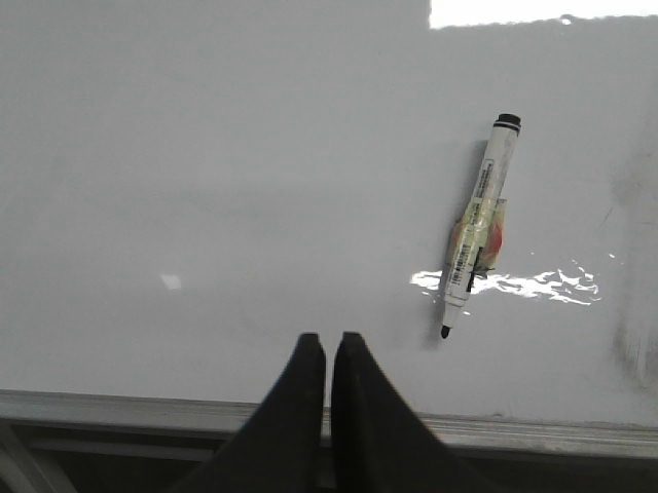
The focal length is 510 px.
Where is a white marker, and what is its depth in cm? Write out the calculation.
Position in the image: (480, 210)
Endpoints: (441, 331), (512, 115)
Span in the image = √((512 − 441)² + (331 − 115)²) = 227 px
Real span ≈ 13.3 cm
Distance = focal length × real span ÷ span in the image = 510 × 13.3 ÷ 227 = 29.9 cm
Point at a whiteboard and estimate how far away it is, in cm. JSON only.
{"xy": [236, 177], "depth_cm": 34.0}
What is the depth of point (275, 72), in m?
0.340
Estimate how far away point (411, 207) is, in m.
0.327
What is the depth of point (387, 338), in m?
0.325
